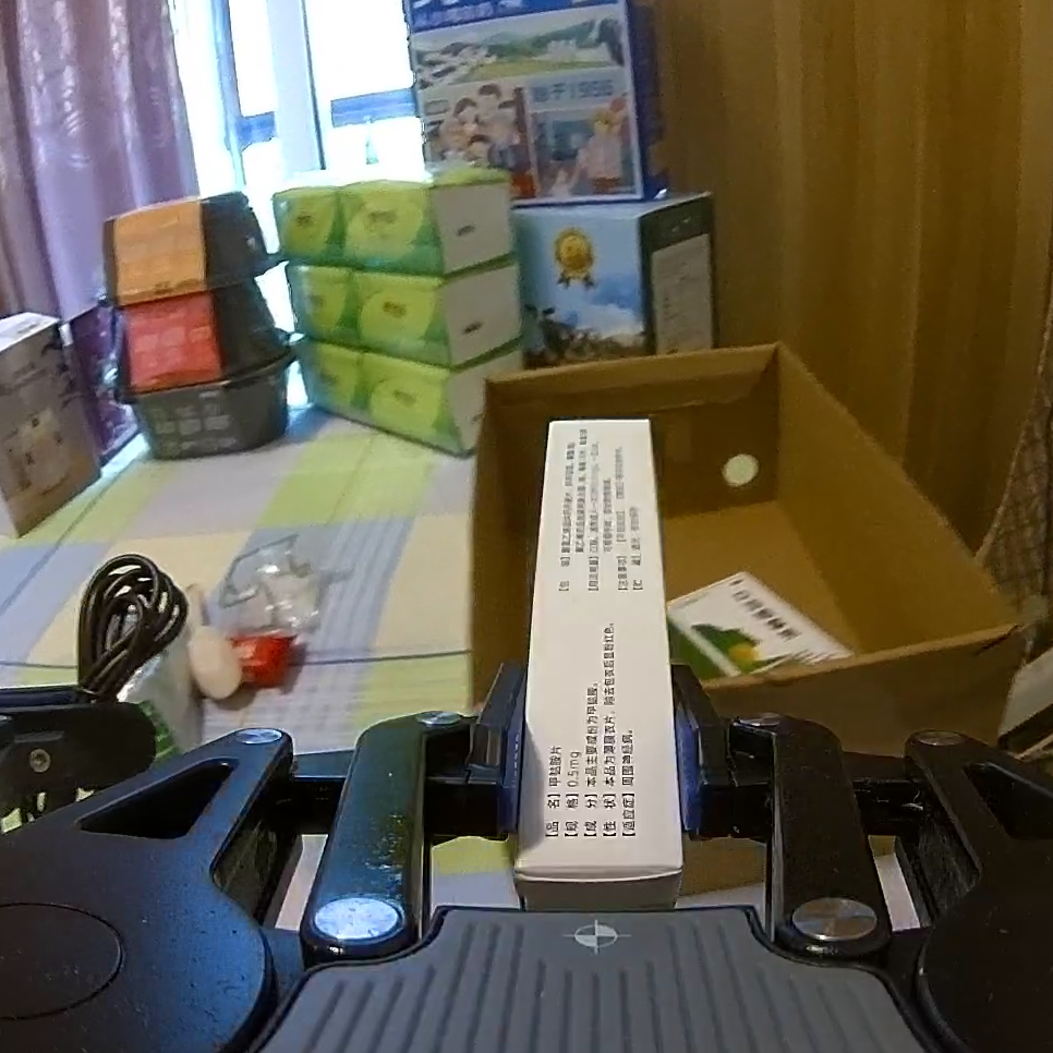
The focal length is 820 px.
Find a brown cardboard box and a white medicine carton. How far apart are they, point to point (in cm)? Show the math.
Brown cardboard box: pixel (828, 523), depth ≈ 51.1 cm
White medicine carton: pixel (598, 823), depth ≈ 10.2 cm
Difference in the image plane ≈ 15.2 cm
Depth difference = 51.1 − 10.2 = 40.9 cm
Total distance = √(difference in the image plane² + depth difference²) = √(15.2² + 40.9²) = 43.6 cm
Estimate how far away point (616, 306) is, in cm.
71.3
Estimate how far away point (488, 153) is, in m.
0.73
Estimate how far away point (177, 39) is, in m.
1.32
